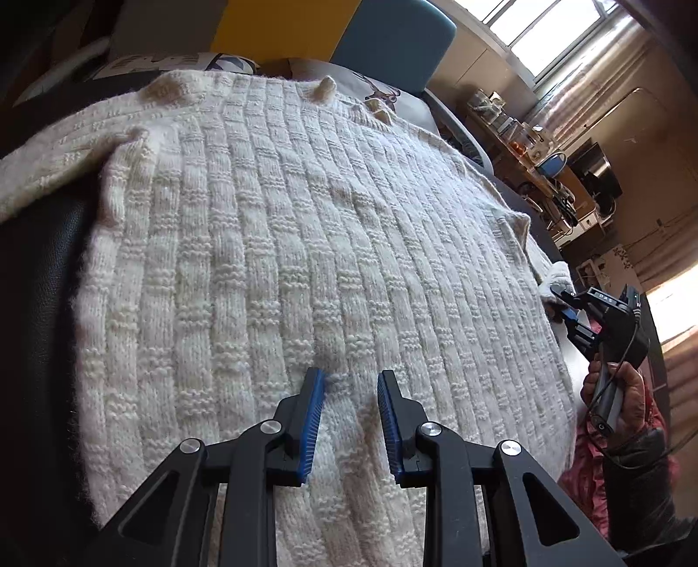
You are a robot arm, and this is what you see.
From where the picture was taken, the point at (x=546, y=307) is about 31.7 cm away.
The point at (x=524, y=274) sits 29.1 cm from the camera.
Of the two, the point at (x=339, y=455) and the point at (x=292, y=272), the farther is the point at (x=292, y=272).
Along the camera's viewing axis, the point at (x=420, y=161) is 28.9 cm out.
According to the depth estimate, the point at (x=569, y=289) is 30.6 cm from the camera.
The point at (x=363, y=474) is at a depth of 10.5 cm.
